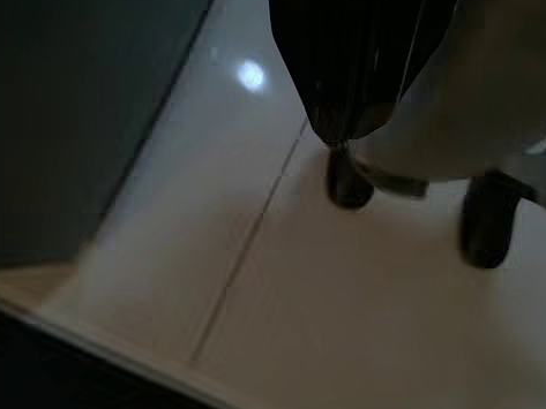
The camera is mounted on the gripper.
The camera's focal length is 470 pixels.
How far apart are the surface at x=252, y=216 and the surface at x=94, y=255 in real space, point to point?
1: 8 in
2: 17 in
1: 8 in
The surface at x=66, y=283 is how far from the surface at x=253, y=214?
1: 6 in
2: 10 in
2: 10 in
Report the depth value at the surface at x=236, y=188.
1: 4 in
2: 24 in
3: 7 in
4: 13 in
2: 24 in
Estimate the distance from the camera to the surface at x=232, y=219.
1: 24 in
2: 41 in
1: 24 in
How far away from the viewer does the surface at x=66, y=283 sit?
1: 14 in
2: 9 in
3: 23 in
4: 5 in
3: 23 in
